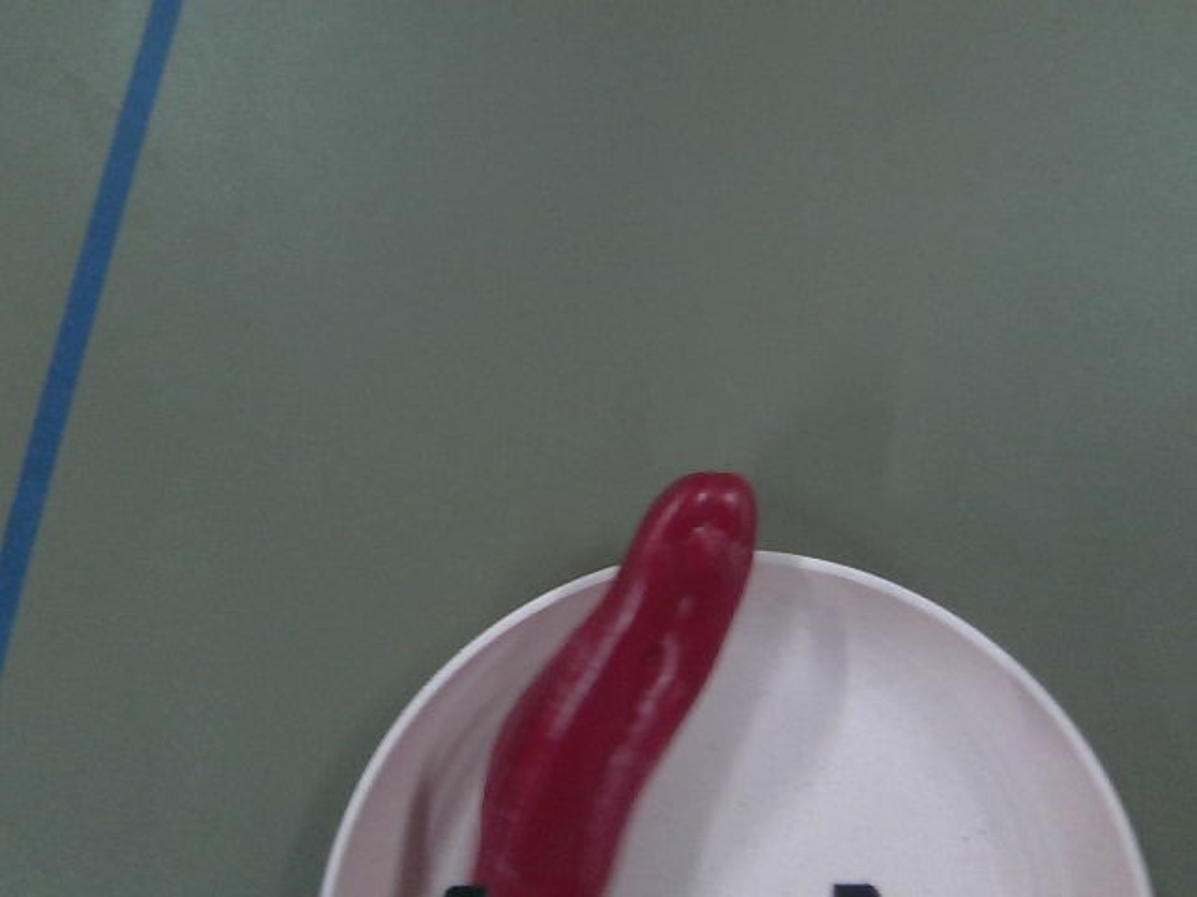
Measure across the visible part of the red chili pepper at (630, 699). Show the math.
Real span ~ 3.3 cm
Edges: (550, 660), (679, 724)
Apparent span = sqrt((679 - 550)**2 + (724 - 660)**2) = 144 px
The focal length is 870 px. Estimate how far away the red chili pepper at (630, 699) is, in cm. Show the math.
Depth = focal length * real span / apparent span = 870 * 3.3 / 144 = 19.9 cm
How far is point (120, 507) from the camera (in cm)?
25.5
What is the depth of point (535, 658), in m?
0.214
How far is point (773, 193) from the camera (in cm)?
24.9
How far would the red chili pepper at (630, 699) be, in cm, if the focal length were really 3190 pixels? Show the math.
Depth = focal length * real span / apparent span = 3190 * 3.3 / 144 = 73.1 cm
